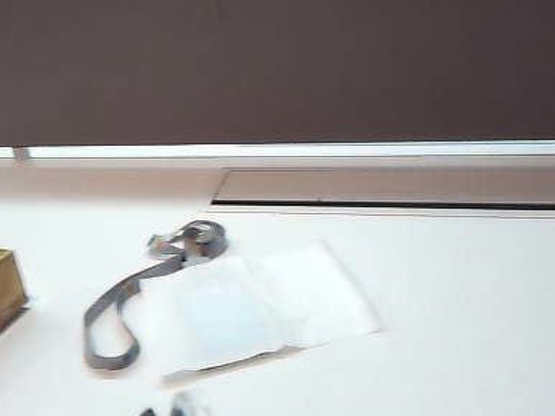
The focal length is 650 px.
- Depth to the spot at column 511, row 39, please. Report lengths in centimetres.
- 70.3 cm
- The spot at column 56, row 316: less than 40 cm from camera?
- No
- Estimate the distance that separates the spot at column 511, row 39 and the spot at column 133, row 23. Report lengths in centimetres.
- 42.4 cm
- How distant is the ID card near column 222, row 318 from the spot at column 289, row 248? Report lengths in centimetres.
- 12.3 cm
- Let me check the distance from the spot at column 179, row 202 to the spot at column 142, row 37. Report lengths in centimetres.
- 20.8 cm
